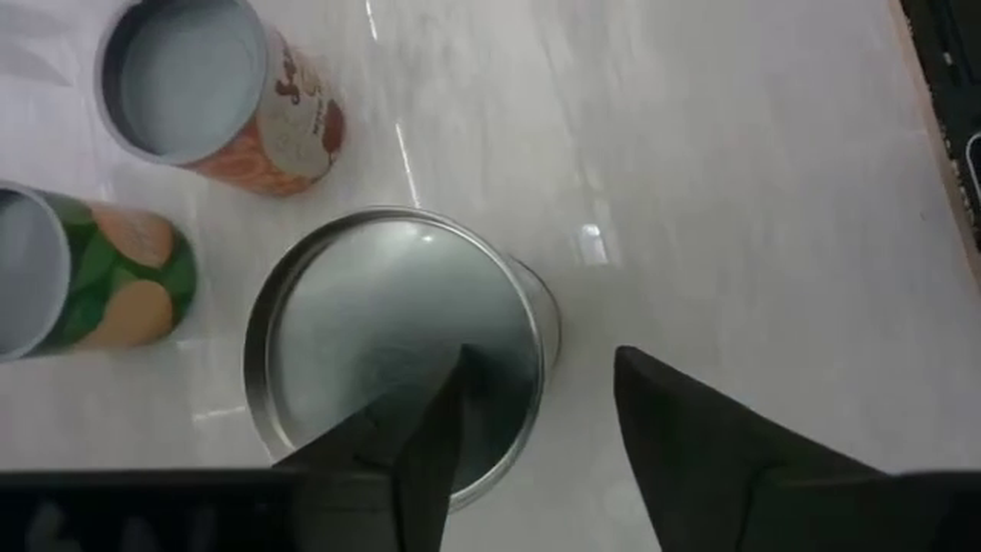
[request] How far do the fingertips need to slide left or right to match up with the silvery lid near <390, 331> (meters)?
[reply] Left: 0.032 m
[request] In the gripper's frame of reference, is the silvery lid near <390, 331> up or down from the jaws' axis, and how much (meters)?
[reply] Up: 0.010 m
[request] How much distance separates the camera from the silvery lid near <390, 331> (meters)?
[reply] Approx. 0.104 m
